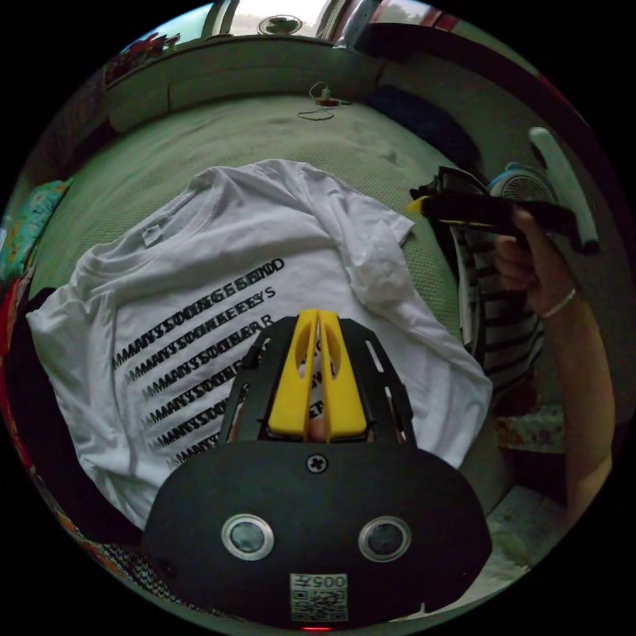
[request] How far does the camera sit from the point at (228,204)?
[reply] About 253mm.
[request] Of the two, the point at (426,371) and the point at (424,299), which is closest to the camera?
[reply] The point at (426,371).
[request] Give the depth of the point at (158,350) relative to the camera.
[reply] About 187mm.
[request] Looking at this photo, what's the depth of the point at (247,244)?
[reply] About 245mm.
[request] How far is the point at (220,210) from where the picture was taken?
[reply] About 247mm.
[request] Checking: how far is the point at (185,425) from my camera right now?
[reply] About 176mm.
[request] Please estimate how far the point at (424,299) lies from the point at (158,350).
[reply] About 412mm.
